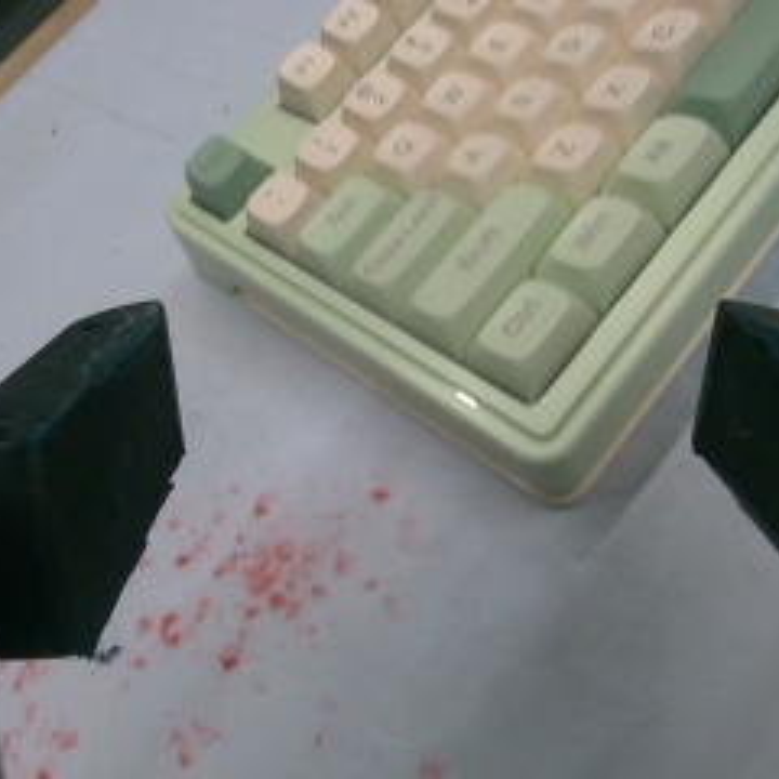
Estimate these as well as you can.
### The bottom-row key at column 520, row 319 width? Tell me briefly.
The bottom-row key at column 520, row 319: about 1.7 cm.

